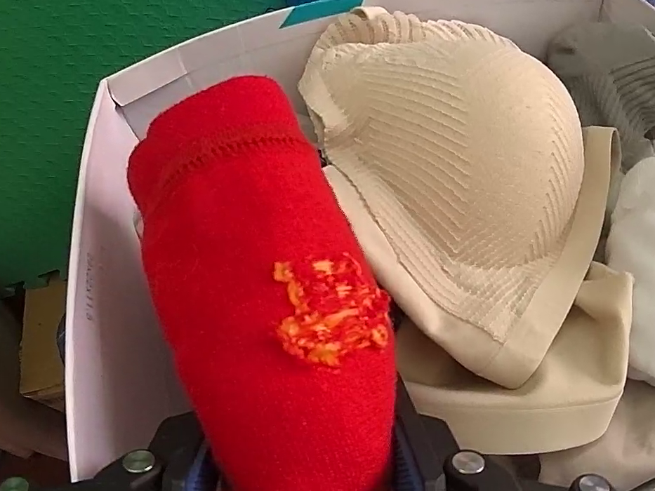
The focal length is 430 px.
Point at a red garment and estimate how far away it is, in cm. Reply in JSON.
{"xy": [272, 310], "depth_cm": 8.4}
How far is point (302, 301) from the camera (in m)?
0.085
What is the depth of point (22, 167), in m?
0.435
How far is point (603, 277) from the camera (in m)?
0.128
